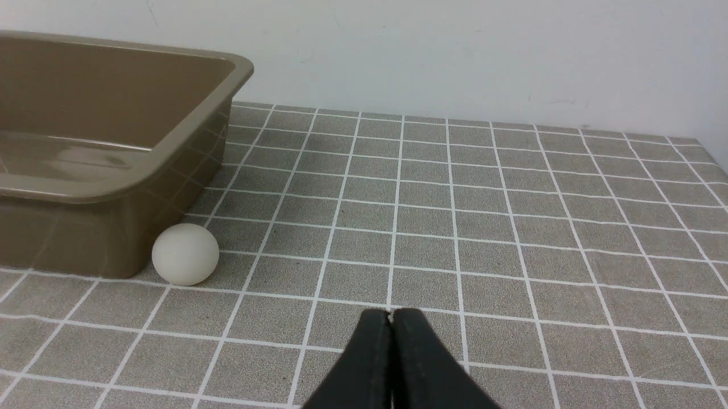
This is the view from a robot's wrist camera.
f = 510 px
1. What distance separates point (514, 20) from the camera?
It's roughly 0.503 m from the lens.
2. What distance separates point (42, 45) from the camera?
It's roughly 0.436 m from the lens.
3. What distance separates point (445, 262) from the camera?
It's roughly 0.372 m from the lens.
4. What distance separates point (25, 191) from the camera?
It's roughly 0.274 m from the lens.
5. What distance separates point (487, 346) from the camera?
It's roughly 0.311 m from the lens.
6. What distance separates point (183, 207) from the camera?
It's roughly 0.396 m from the lens.
